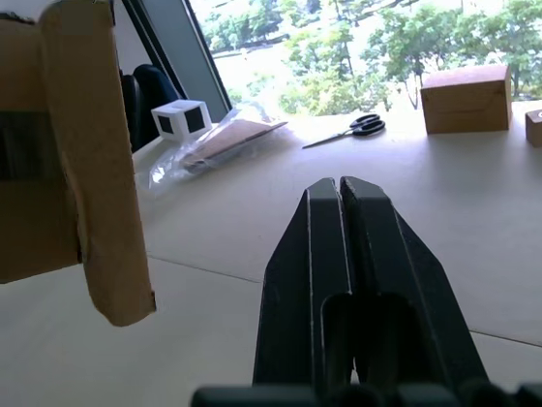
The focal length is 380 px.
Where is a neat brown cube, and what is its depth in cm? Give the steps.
Position in the image: (466, 99)
Endpoints: (422, 101), (510, 97)
Size in pixels = √((510 - 422)² + (101 - 97)²) = 88 px
Real size ≈ 9.6 cm
Distance from the camera = focal length × real size / size in pixels = 380 × 9.6 / 88 = 41.5 cm
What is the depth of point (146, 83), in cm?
86.9
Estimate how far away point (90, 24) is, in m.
0.094
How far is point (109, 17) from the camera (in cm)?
9.6
